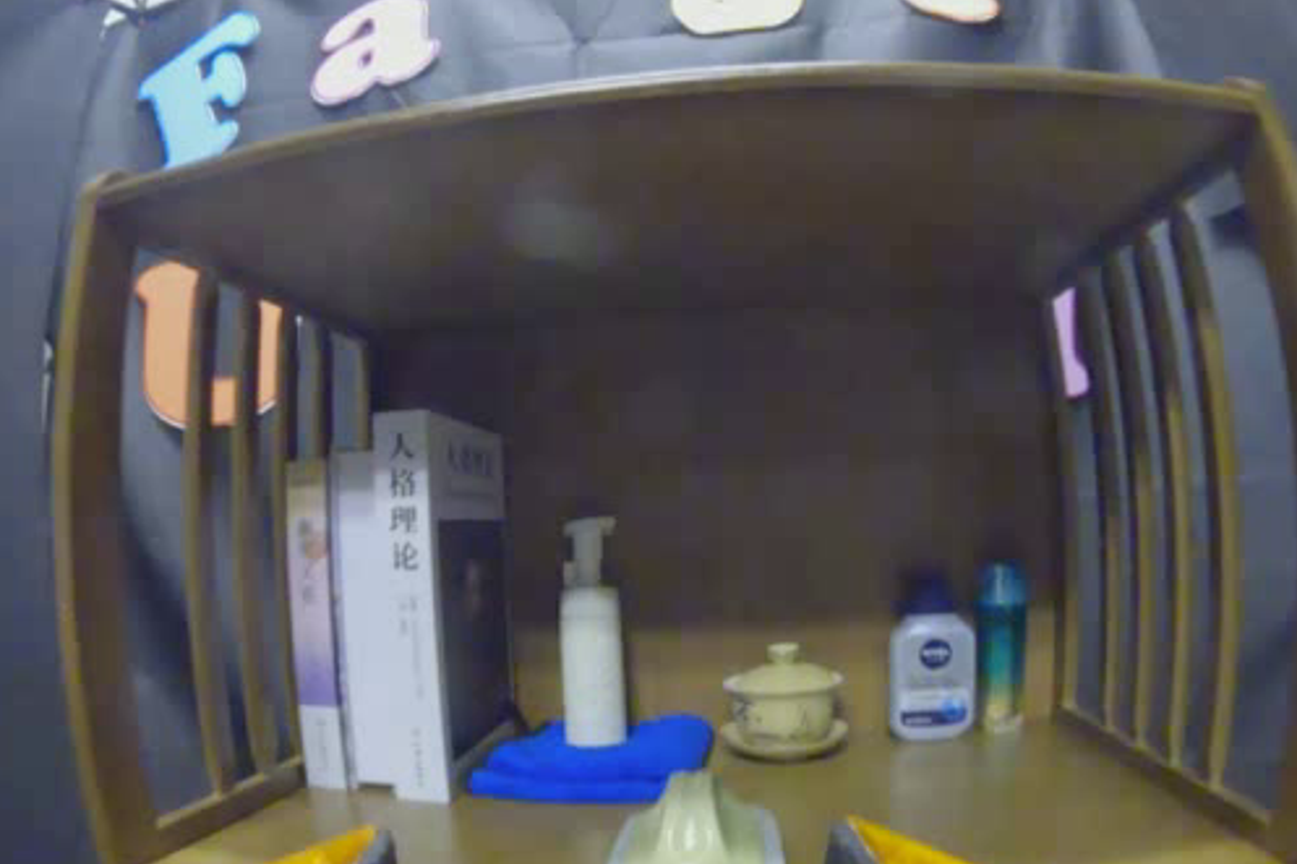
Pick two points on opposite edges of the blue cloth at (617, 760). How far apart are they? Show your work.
Real span: about 14.5 cm
Opposite edges: (475, 770), (709, 755)
Span in pixels = sqrt((709 - 475)^2 + (770 - 755)^2) = 234 px
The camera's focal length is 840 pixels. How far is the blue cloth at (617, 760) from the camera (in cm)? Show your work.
Distance from the camera = focal length * real span / span in pixels = 840 * 14.5 / 234 = 52.1 cm
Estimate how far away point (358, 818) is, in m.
0.434
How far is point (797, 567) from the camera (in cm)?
60.1
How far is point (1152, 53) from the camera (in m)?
0.822
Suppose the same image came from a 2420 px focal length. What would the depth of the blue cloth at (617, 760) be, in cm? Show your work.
Distance from the camera = focal length * real span / span in pixels = 2420 * 14.5 / 234 = 150.0 cm
